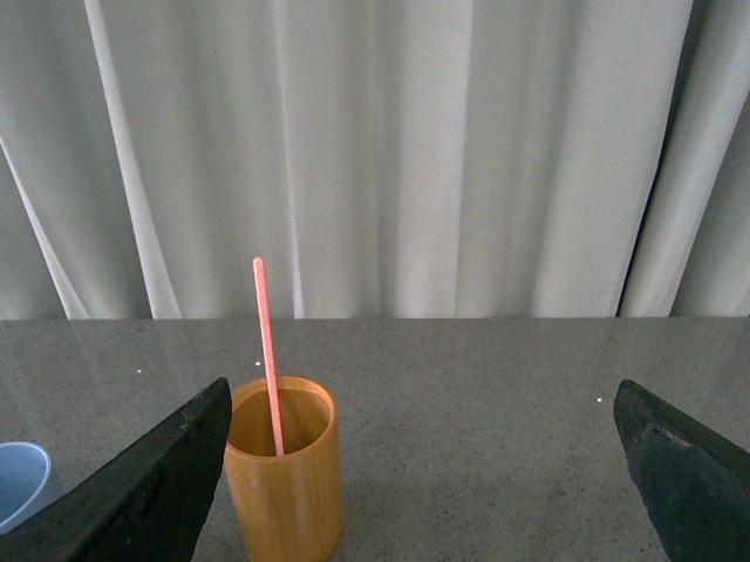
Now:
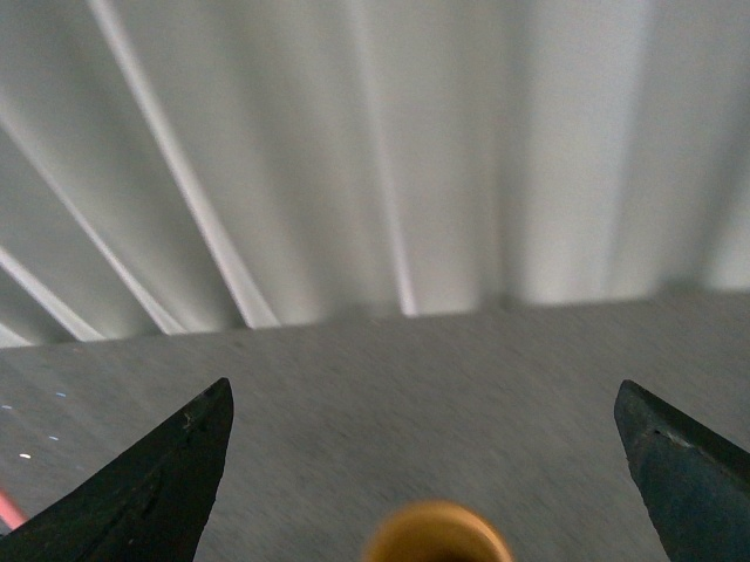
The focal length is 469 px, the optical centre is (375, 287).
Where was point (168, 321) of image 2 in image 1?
[75, 306]
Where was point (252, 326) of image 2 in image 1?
[156, 316]
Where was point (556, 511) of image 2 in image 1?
[393, 445]
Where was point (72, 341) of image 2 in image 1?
out of view
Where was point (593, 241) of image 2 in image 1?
[444, 261]
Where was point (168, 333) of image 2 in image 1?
[70, 317]
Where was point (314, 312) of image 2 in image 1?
[216, 306]
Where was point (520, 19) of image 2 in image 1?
[391, 88]
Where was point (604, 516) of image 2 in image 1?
[429, 448]
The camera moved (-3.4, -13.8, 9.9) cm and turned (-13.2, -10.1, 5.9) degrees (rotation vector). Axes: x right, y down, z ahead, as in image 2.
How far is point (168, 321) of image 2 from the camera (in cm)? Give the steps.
Match in image 1: (75, 306)
Lens distortion: small
With the camera's turn undone = (75, 306) rotated by (13.2, 10.1, -5.9) degrees = (176, 225)
Parallax in y = 225 - 321 = -96 px
Pixels from centre = 225 - 287 = -62 px
Depth = (focal length * move down - pixels from centre * move ahead) / parallax = (469 * (-13.8) - (-62) * 9.9) / (-96) = (-6472.2 - (-613.8)) / (-96) = -5858.4 / (-96) = 61.0 cm
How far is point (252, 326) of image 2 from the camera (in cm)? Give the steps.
Match in image 1: (156, 316)
Lens distortion: small
With the camera's turn undone = (156, 316) rotated by (13.2, 10.1, -5.9) degrees = (247, 226)
Parallax in y = 226 - 326 = -100 px
Pixels from centre = 226 - 287 = -61 px
Depth = (focal length * move down - pixels from centre * move ahead) / parallax = (469 * (-13.8) - (-61) * 9.9) / (-100) = (-6472.2 - (-603.9)) / (-100) = -5868.3 / (-100) = 58.7 cm
